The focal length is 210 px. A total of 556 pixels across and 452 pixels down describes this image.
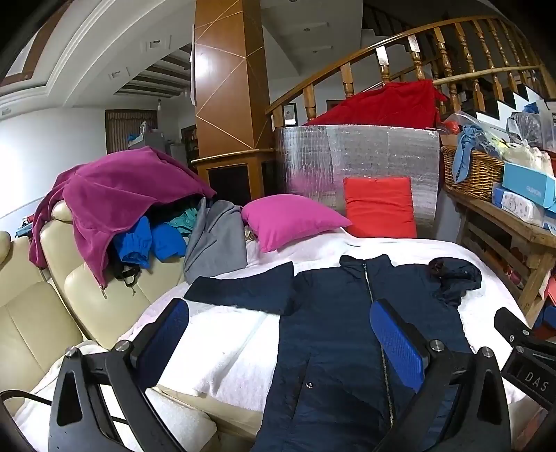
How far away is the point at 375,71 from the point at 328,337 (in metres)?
4.747

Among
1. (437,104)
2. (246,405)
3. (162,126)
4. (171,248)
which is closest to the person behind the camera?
(246,405)

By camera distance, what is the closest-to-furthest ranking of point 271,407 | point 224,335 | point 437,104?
point 271,407 → point 224,335 → point 437,104

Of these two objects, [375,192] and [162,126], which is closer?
[375,192]

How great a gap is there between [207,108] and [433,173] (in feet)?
4.543

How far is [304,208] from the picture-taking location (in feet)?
2.813

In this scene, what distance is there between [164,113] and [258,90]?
4.443m

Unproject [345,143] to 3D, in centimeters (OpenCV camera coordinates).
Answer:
(39.2, -54.8, 110.3)

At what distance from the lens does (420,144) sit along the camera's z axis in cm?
93.3

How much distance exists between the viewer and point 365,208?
3.525ft

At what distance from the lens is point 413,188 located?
3.502ft

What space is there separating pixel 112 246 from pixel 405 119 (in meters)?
1.481

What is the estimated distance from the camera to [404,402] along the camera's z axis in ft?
0.801

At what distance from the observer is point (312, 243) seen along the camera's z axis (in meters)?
0.880

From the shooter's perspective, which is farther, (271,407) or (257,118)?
(257,118)

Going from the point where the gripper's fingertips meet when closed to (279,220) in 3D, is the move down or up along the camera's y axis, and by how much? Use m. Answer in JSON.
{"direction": "up", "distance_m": 0.102}

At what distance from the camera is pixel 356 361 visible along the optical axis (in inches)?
14.24

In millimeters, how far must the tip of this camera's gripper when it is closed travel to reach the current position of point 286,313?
417

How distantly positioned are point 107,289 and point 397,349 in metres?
0.705

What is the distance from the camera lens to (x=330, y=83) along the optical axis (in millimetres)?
3399

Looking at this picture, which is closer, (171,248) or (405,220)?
(171,248)

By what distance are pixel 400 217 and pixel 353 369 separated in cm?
89.8

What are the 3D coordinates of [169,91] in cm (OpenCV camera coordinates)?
(-245.5, -332.7, 351.0)

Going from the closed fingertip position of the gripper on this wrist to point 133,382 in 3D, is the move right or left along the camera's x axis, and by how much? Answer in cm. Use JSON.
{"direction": "left", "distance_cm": 4.7}

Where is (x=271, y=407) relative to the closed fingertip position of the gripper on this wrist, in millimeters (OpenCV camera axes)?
(-10, 256, 154)

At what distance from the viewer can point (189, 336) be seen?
490 mm

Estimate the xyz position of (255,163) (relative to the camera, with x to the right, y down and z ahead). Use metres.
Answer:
(-0.121, -0.408, 1.100)
